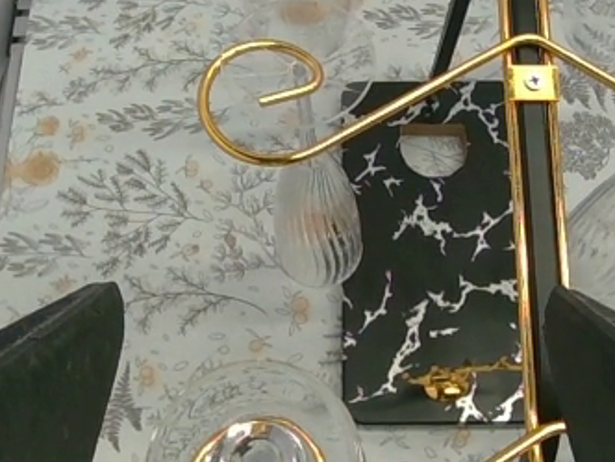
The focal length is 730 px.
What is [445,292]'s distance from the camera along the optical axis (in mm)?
506

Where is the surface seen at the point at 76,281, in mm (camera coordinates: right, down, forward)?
(-170, 37, 547)

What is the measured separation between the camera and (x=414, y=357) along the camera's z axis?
0.491 metres

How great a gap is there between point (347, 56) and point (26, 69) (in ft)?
0.887

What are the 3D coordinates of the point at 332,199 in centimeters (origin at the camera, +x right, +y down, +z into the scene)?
(1.3, -1.6, 37.5)

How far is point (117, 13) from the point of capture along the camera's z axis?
0.635m

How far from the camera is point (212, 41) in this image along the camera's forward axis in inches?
24.35

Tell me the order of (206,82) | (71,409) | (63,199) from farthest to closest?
(63,199), (206,82), (71,409)

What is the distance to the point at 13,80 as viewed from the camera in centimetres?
62.3

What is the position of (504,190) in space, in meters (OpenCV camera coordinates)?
(0.146, -0.030, 0.532)

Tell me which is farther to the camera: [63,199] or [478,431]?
[63,199]

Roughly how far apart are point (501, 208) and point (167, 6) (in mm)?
336

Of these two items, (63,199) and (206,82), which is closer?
(206,82)

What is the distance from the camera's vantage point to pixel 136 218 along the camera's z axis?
1.846ft

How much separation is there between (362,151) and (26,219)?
0.263 m

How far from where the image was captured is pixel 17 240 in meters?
0.562

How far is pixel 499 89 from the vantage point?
56.3 cm

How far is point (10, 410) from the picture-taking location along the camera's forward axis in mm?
103

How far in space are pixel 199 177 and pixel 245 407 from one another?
345 mm

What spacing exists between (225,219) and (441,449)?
0.751 ft

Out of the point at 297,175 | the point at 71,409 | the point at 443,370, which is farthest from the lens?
the point at 443,370

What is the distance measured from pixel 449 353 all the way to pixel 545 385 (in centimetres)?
24.4

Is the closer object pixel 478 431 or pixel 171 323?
pixel 478 431
